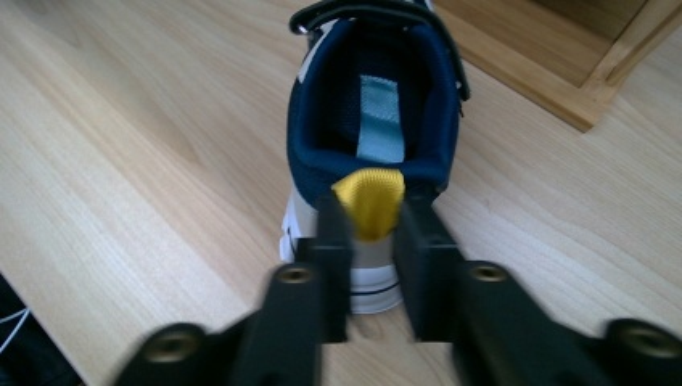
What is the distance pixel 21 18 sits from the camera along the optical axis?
0.897 feet

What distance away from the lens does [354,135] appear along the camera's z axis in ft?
0.527

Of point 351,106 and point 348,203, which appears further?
point 351,106

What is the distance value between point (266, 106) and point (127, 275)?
0.444 feet

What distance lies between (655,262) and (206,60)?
1.045 ft

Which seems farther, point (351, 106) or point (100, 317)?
point (100, 317)

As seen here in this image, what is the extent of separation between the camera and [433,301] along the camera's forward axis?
0.077 meters

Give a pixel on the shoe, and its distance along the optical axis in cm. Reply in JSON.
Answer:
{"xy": [373, 121], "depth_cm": 16.6}

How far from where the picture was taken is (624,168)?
0.223 m

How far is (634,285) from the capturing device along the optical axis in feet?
0.644

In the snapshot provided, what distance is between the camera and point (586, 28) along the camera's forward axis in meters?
0.259

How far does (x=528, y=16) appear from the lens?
0.263m

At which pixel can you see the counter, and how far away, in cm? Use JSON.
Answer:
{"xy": [121, 161], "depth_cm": 22.7}

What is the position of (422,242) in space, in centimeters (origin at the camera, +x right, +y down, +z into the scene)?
(1.8, 1.1, 7.6)

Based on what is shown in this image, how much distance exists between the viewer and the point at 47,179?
0.732ft

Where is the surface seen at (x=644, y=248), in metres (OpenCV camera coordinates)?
(0.179, 0.033, 0.204)

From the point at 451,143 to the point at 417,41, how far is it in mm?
47

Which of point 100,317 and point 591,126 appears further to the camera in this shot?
point 591,126

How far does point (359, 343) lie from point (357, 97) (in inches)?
5.05
